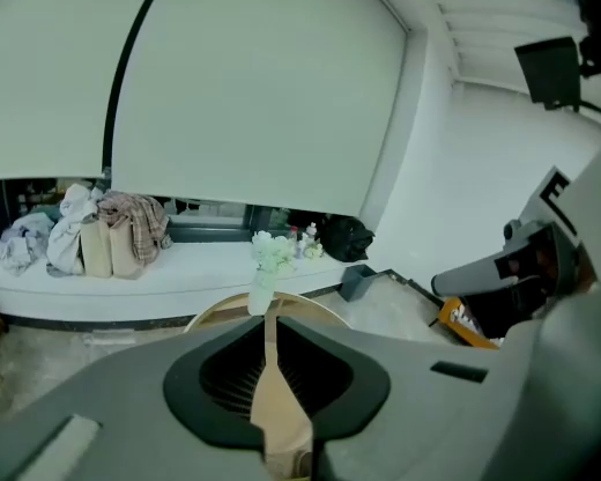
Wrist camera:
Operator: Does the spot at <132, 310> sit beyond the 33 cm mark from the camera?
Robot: Yes
